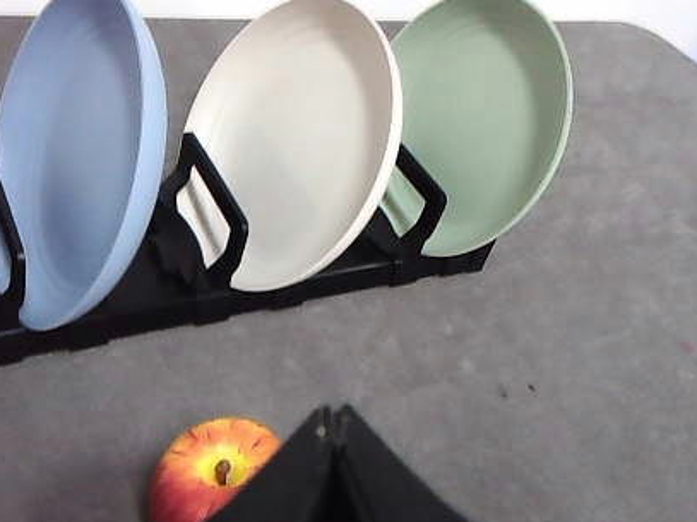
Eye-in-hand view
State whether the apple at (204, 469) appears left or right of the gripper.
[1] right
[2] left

2

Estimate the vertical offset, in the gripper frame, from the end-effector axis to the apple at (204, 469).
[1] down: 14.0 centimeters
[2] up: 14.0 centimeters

1

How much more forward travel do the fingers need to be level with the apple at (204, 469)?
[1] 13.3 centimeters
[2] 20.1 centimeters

2

